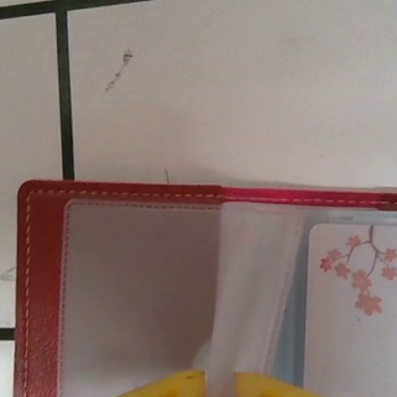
Q1. distance gripper fingertips→the red card holder near [40, 289] in cm?
A1. 7.3

